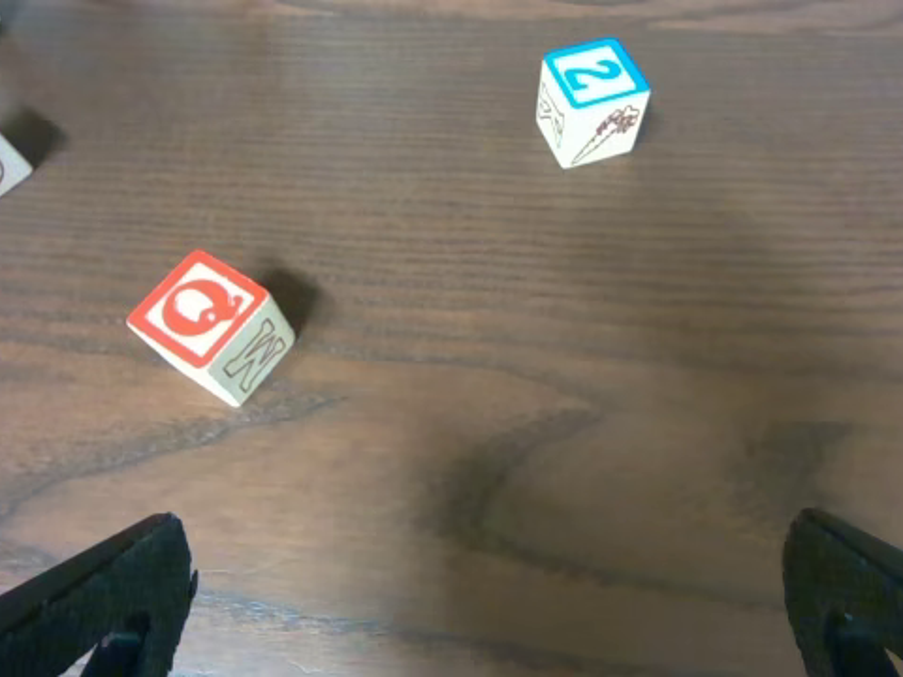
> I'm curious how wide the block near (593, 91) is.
Looks like 42 mm.
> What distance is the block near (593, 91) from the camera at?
Approximately 208 mm.
